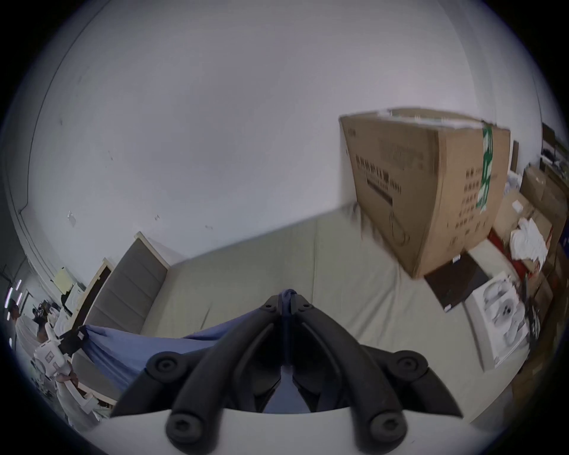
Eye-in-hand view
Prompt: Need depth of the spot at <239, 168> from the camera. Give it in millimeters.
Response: About 828 millimeters.

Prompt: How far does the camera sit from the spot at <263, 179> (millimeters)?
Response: 871 millimeters from the camera.

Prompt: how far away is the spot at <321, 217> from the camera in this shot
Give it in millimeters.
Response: Its depth is about 967 millimeters.

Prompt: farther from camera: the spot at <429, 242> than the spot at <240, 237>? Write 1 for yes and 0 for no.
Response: 0

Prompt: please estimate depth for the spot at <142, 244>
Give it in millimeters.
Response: I'd estimate 969 millimeters.

